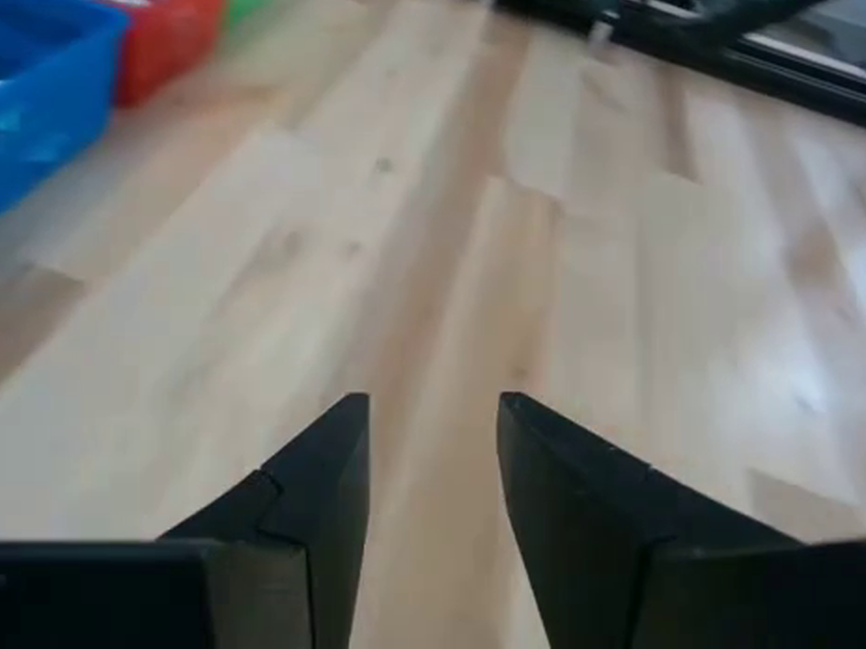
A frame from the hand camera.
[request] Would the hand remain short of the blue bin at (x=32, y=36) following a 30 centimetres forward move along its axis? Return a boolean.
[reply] false
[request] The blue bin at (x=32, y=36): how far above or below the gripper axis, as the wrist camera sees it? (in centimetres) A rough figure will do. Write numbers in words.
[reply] eight centimetres up
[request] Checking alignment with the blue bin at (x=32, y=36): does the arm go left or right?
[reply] left
